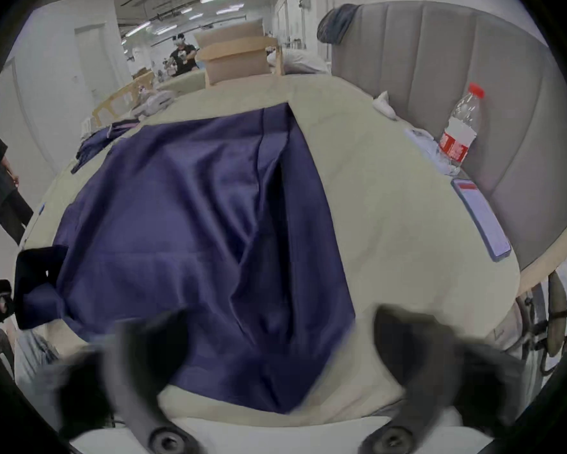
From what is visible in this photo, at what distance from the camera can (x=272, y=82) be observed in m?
0.609

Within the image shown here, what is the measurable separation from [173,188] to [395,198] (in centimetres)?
29.5

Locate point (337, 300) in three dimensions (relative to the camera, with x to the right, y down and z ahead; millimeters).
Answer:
(48, 66, 151)

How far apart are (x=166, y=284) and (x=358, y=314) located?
0.594 ft

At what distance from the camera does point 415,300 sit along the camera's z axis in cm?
14.2

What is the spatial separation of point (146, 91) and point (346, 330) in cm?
111.1

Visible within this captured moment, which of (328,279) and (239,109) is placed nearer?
(328,279)

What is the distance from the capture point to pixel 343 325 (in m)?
0.134

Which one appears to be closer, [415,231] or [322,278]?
[322,278]

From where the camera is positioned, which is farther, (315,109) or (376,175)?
(315,109)

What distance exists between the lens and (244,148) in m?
0.233

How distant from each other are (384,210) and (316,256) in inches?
4.63

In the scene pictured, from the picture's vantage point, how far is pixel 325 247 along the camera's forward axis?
0.172 metres

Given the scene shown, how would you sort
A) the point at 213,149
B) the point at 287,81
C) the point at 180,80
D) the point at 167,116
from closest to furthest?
the point at 213,149 → the point at 167,116 → the point at 287,81 → the point at 180,80

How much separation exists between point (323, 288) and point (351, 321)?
1.56 inches

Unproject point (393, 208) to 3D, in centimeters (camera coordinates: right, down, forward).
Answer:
(14.2, -2.3, 20.9)

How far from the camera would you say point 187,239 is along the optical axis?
0.577ft

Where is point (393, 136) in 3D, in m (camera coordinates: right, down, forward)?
(0.235, -0.191, 0.313)

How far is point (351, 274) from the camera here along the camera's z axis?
0.547 ft

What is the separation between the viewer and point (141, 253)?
17.4cm

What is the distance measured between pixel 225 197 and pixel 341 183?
15.2 cm

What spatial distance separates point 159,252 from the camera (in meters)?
0.172

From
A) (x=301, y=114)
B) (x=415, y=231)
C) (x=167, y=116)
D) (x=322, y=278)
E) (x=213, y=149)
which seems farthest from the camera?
(x=167, y=116)
